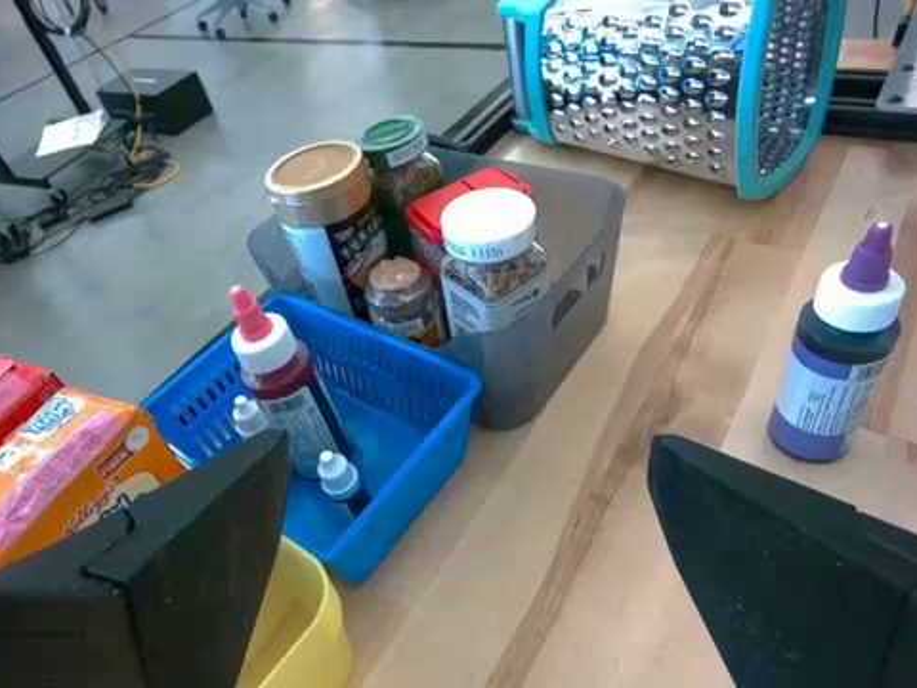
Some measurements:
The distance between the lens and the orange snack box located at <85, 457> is 0.21 metres.
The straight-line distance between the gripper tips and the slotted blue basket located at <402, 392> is 0.23 metres.
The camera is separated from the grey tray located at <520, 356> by 0.30 metres.
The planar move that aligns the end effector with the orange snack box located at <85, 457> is 0.12 metres to the left and 0.05 metres down.
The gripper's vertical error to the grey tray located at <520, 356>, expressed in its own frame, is 0.05 metres down.
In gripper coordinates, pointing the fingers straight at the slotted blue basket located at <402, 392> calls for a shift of 0.02 metres to the left and 0.08 metres down.
